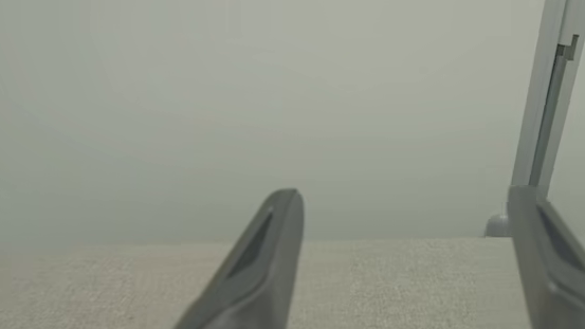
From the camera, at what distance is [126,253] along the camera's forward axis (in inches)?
17.13

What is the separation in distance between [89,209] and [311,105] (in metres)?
0.316

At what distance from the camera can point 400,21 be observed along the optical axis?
2.036 feet

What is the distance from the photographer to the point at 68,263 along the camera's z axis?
0.423 m

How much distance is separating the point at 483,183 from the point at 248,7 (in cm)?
38.8

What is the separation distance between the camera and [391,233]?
0.737 m

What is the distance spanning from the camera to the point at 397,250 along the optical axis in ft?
1.382

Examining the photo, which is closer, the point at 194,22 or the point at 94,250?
the point at 94,250

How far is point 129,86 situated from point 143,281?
0.341 meters

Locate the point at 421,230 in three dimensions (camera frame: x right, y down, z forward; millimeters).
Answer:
(183, 95, 729)

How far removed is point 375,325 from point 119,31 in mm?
478

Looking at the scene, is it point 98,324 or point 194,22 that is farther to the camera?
point 194,22

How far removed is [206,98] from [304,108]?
0.116 metres

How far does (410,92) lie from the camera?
0.655 meters

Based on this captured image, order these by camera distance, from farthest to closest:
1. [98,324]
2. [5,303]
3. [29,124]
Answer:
[29,124] > [5,303] > [98,324]

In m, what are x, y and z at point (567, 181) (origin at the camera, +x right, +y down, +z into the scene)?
(0.404, 0.026, 0.706)

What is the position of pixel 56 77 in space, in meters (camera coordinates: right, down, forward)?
(-0.265, -0.100, 0.670)

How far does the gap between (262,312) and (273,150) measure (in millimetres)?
615

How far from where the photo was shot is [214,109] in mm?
677

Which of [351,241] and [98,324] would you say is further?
[351,241]

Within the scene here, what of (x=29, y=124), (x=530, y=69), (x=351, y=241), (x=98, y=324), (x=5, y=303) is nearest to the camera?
(x=98, y=324)

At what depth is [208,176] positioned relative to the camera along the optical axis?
713 mm

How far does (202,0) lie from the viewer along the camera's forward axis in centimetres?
62.6
